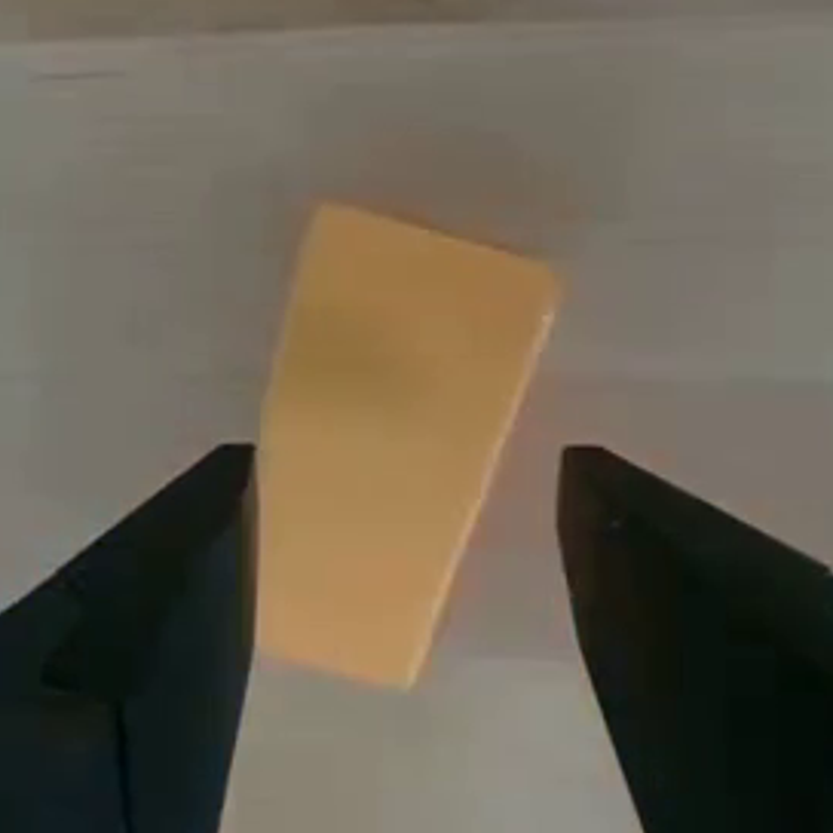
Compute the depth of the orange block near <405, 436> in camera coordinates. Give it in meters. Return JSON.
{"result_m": 0.119}
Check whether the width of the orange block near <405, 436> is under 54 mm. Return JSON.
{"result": true}
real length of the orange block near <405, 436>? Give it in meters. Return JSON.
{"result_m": 0.059}
